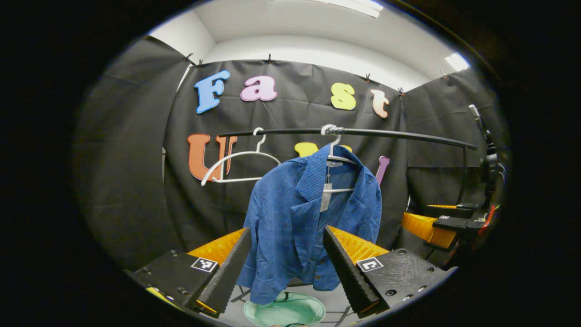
farther-by the spot at pixel (186, 237) vs the spot at pixel (283, 259) (centimetres): 38.6
the spot at pixel (248, 92) z distance from camera (centimetres): 73.5
farther from lens, the spot at pixel (308, 214) or the spot at pixel (355, 259): spot at pixel (308, 214)
the spot at pixel (309, 116) depth (from camera) (centimetres): 78.0
the spot at pixel (322, 178) depth (from camera) (centimetres): 30.6
3D distance between the spot at pixel (355, 259) and the spot at pixel (186, 237) (centimetres): 109.7
measured distance the spot at pixel (308, 214) to the spot at pixel (322, 178) (centimetres): 9.5
spatial distance the spot at pixel (309, 116) to the spot at pixel (248, 92) (centimetres): 40.3
